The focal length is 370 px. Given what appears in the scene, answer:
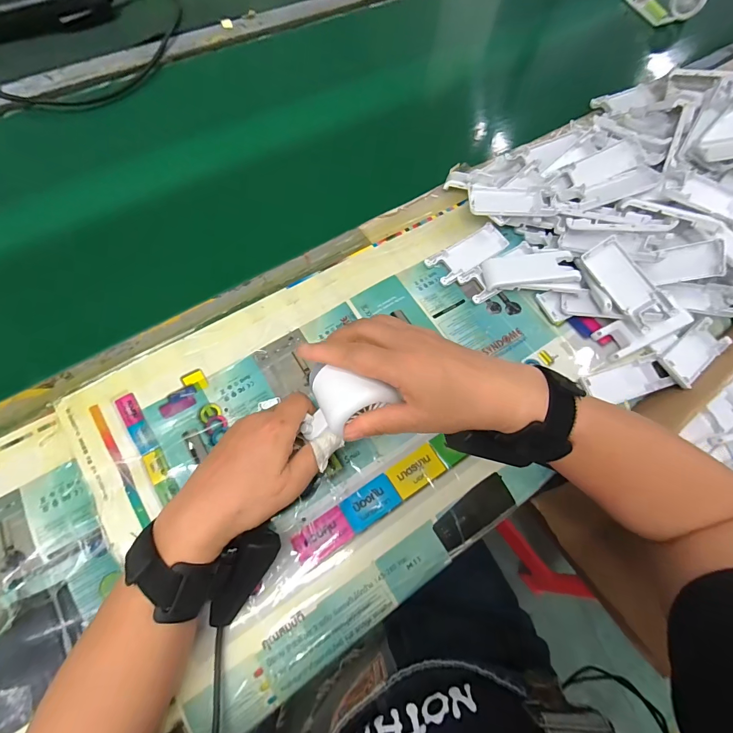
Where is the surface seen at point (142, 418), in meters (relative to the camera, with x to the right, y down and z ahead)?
(-0.214, 0.050, 0.351)

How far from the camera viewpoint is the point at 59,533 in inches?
12.33

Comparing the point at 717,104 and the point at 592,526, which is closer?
the point at 592,526

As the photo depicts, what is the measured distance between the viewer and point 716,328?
448 mm

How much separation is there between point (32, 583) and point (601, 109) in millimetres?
883

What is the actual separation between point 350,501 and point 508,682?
0.169 metres

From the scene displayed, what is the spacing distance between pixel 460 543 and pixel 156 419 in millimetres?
309

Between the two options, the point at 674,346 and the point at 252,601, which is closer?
the point at 252,601

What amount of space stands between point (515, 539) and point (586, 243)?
0.752 metres

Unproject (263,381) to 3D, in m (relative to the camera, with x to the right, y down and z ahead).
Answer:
(-0.106, 0.016, 0.379)

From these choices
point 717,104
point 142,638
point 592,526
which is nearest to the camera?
point 142,638

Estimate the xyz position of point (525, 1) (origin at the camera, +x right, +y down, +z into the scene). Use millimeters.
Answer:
(389, -893, 898)

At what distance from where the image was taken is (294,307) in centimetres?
40.3

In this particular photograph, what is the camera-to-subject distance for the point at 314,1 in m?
0.625

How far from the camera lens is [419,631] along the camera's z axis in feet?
1.247

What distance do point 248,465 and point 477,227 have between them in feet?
1.270

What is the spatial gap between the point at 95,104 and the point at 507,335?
2.115ft

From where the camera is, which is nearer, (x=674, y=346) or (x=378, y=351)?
(x=378, y=351)

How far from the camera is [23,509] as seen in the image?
316 millimetres

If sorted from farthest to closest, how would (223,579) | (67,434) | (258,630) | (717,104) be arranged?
1. (717,104)
2. (67,434)
3. (258,630)
4. (223,579)

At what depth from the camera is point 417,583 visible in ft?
1.052

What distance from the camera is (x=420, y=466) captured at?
35.5 centimetres

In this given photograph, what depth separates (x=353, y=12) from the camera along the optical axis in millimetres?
634
